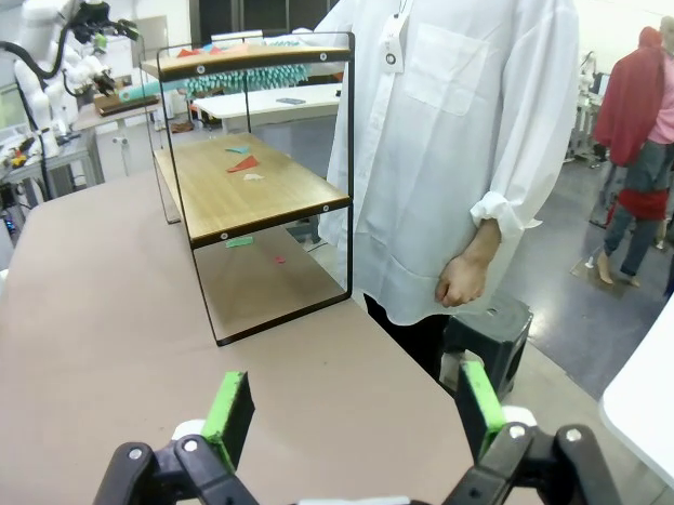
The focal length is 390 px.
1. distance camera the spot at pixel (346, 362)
46.6 cm
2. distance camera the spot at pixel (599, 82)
348.6 cm
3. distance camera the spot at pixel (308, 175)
54.9 cm
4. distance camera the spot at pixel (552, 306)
176.5 cm
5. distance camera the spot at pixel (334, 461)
35.2 cm
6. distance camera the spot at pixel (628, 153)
156.0 cm
